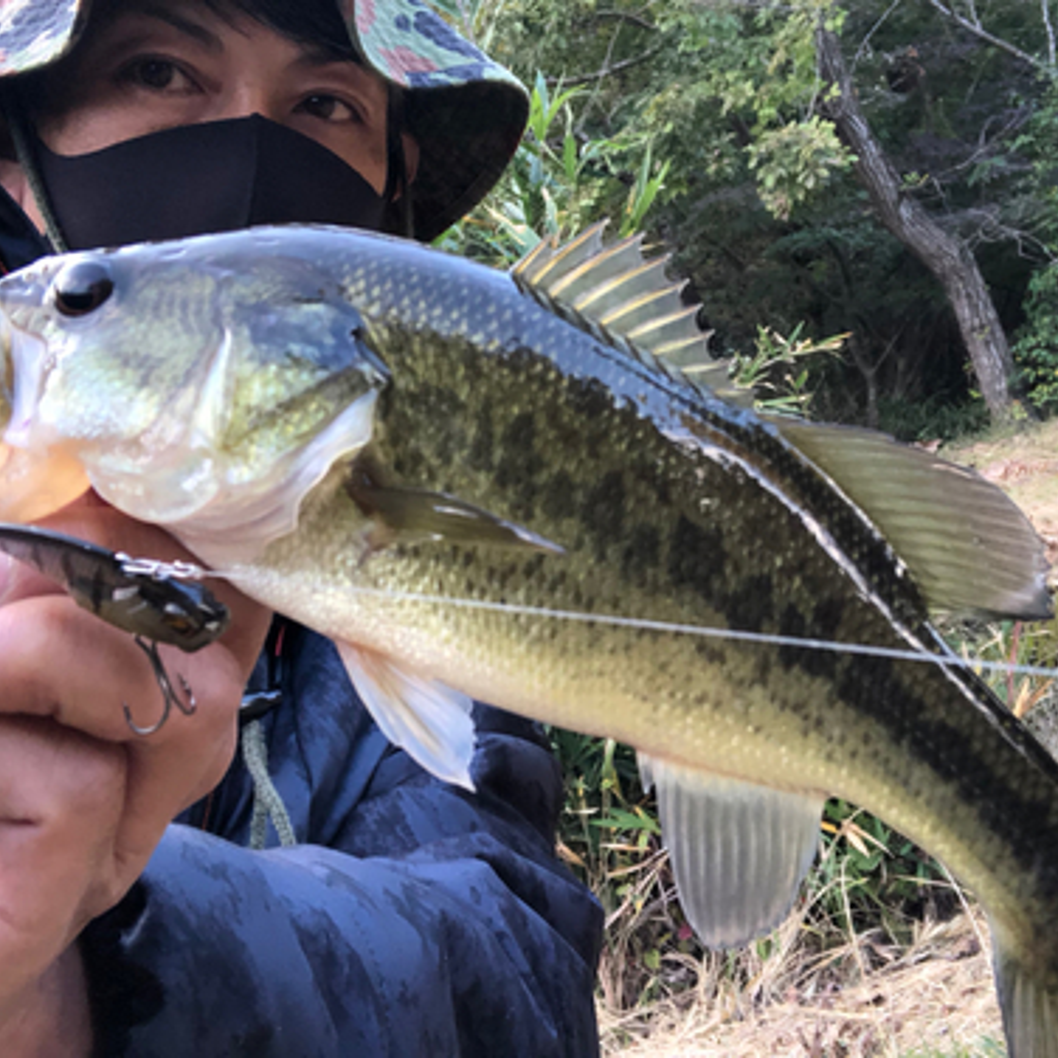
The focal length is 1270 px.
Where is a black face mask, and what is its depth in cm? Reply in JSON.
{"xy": [204, 184], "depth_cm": 55.4}
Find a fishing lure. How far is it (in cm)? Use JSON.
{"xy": [122, 597], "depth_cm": 29.8}
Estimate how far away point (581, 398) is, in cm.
38.6
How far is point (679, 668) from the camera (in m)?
0.390
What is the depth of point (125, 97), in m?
0.559
